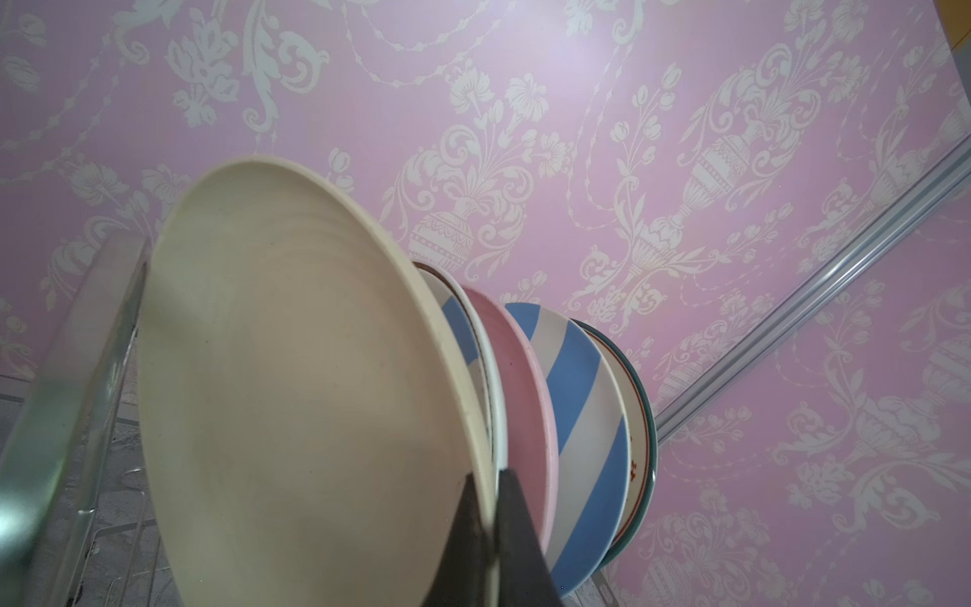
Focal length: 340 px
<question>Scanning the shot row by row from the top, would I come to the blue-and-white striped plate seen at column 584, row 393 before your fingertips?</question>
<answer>yes</answer>
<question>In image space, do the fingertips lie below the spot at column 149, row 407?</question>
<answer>yes</answer>
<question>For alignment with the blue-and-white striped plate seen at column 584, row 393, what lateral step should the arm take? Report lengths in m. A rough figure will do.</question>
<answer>0.07 m to the right</answer>
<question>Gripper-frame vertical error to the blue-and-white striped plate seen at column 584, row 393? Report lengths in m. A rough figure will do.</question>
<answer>0.07 m down</answer>
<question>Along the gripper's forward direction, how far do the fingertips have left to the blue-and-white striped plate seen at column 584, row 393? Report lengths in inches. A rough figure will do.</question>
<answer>around 5 in</answer>
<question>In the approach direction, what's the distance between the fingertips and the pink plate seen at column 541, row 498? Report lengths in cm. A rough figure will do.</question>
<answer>around 4 cm</answer>
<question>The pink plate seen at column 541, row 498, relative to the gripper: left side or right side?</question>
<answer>right</answer>
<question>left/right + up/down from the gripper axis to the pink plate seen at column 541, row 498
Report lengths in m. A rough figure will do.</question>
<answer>0.03 m to the right; 0.06 m down</answer>
